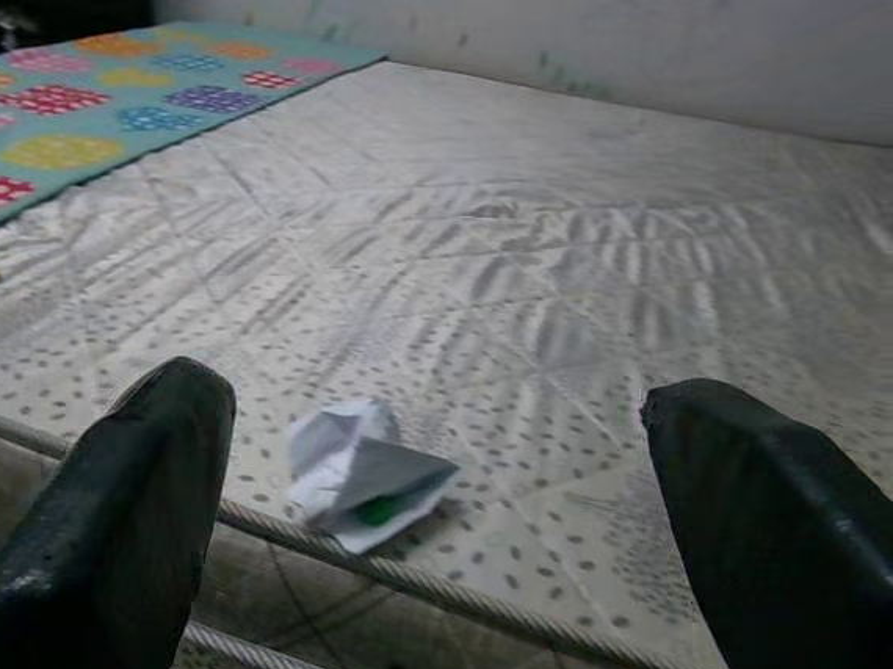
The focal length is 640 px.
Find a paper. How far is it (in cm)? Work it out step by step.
Pixel: (362, 486)
Endpoints: (298, 422), (412, 522)
Size in the image = sqrt((412 - 298)**2 + (522 - 422)**2) = 152 px
Real size ~ 8.5 cm
Distance = focal length * real size / size in the image = 640 * 8.5 / 152 = 35.8 cm
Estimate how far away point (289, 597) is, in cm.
33.2
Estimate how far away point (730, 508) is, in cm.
7.8
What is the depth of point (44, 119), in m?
0.874
